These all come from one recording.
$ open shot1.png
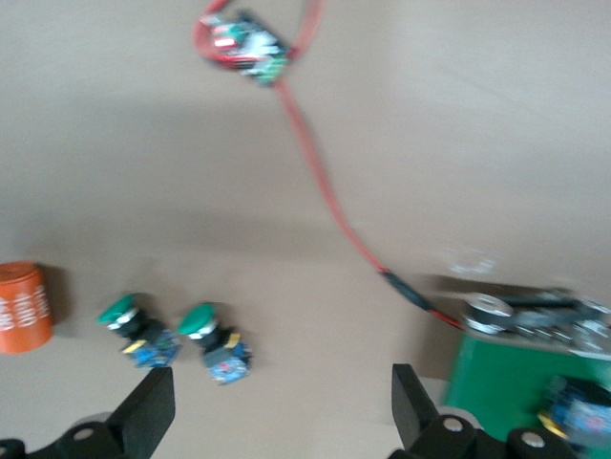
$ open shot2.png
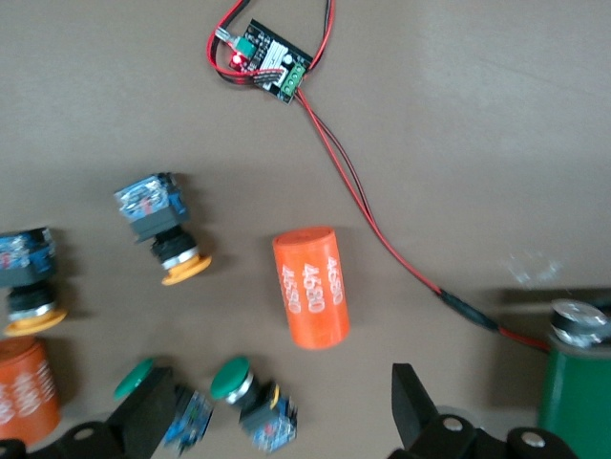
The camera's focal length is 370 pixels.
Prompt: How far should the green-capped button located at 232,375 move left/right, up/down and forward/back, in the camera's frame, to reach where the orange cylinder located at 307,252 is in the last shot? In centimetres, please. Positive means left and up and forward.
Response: -6.2, 10.3, -5.0

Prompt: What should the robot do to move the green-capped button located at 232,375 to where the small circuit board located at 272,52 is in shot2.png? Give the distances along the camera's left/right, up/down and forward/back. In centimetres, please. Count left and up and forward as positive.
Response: -3.8, 24.0, -5.4

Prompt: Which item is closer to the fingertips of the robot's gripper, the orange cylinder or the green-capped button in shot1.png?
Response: green-capped button

